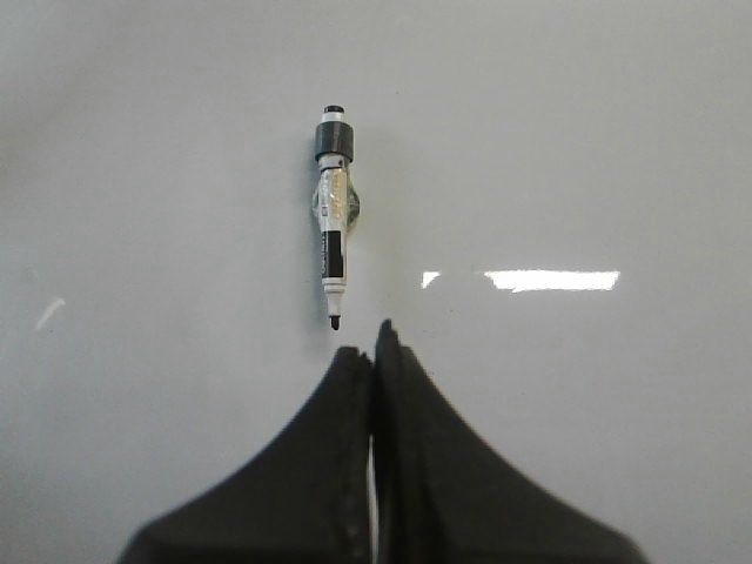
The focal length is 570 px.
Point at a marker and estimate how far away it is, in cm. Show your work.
Pixel: (335, 199)
Opposite edges: (336, 106), (336, 329)
Span in pixels = 329 − 106 = 223 px
True span ≈ 13.8 cm
Depth = focal length × true span ÷ span in pixels = 570 × 13.8 ÷ 223 = 35.3 cm
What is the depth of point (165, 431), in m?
0.357
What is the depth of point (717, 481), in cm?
34.5
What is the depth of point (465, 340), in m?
0.360
